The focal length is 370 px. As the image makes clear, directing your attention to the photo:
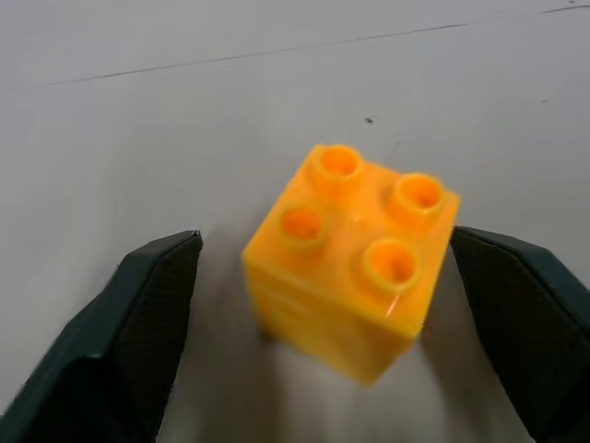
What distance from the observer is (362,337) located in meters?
0.070

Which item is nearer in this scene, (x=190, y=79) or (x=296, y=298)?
(x=296, y=298)

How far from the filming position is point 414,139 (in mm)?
125

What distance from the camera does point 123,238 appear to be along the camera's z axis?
0.103 meters

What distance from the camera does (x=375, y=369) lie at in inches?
2.89

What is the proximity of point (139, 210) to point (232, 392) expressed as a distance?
0.196 ft

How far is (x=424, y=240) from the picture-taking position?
0.234 ft

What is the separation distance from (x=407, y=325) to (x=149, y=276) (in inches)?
1.86

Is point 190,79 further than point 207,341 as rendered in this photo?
Yes

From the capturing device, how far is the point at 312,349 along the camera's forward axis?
81 mm

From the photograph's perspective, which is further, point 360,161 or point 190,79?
point 190,79

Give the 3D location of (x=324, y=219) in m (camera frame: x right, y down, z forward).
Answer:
(0.006, -0.001, 0.071)

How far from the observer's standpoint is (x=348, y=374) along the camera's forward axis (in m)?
0.083

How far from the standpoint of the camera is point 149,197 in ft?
0.366

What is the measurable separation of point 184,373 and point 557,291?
0.078 metres

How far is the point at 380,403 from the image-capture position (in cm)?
8.1

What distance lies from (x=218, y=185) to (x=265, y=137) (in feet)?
0.081

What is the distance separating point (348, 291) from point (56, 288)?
7.9 centimetres

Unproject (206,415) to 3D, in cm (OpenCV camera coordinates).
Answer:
(-2.0, 4.3, 7.9)

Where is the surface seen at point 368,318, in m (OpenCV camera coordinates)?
(0.013, 0.017, 0.064)

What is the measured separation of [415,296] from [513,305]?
0.077ft
